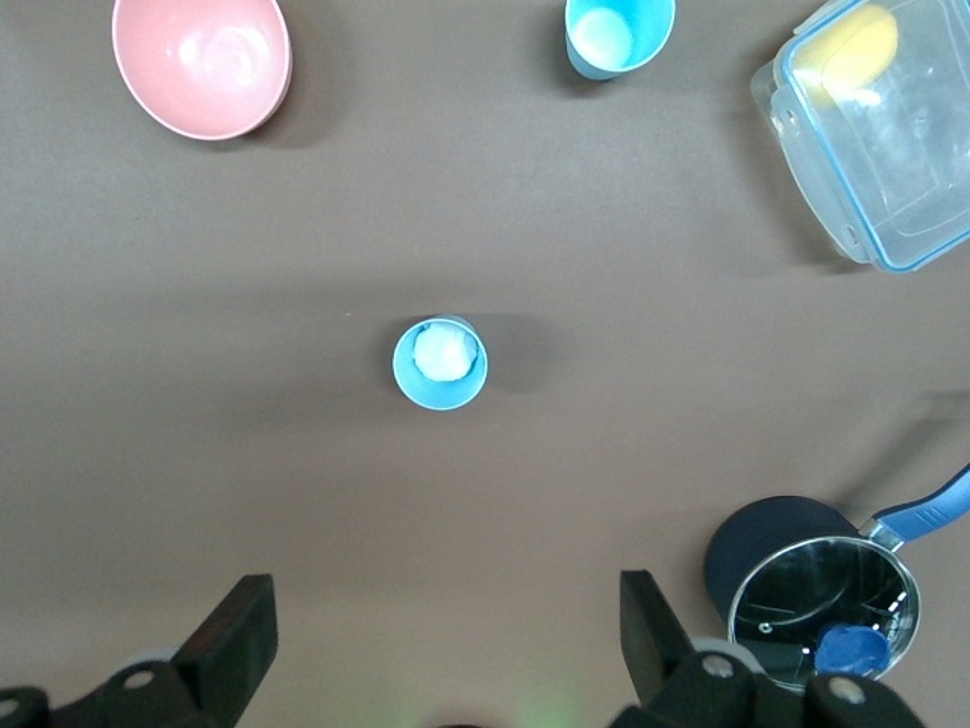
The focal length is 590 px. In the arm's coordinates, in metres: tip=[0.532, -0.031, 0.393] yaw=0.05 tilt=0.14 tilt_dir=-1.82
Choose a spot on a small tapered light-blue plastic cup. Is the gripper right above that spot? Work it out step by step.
Small tapered light-blue plastic cup: at (435, 395)
Going straight down, the gripper lands at: (491, 323)
Error right in the picture ≈ -0.051 m
Error up in the picture ≈ -0.065 m
Picture right, in the arm's axes = (cos(yaw), sin(yaw)) = (cos(0.05), sin(0.05)) = (0.999, 0.050)
Picture up, in the arm's axes = (-sin(yaw), cos(yaw)) = (-0.050, 0.999)
Move = error right × picture right + error up × picture up = -0.051 × (0.999, 0.050) + (-0.065) × (-0.050, 0.999) = (-0.048, -0.067) m
New position = tip + move = (0.532, -0.031) + (-0.048, -0.067) = (0.484, -0.098) m
Length of the move = √((-0.048)² + (-0.067)²) = 0.082 m
Lined up (within 0.02 m)? 0.082 ≥ 0.02, so no
